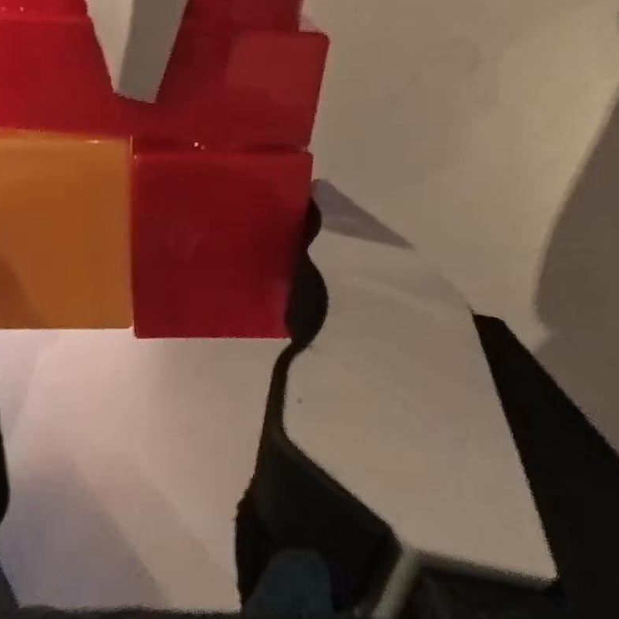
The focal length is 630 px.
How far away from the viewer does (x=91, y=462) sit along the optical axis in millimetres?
317

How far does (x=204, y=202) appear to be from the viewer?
0.349 feet

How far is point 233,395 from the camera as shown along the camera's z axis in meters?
0.258

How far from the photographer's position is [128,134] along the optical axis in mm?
98

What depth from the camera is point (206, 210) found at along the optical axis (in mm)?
107

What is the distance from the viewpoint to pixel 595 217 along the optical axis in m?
0.184

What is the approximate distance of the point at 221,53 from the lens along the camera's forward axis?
94mm

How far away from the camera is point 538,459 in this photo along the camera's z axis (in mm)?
81

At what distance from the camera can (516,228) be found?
0.640 ft
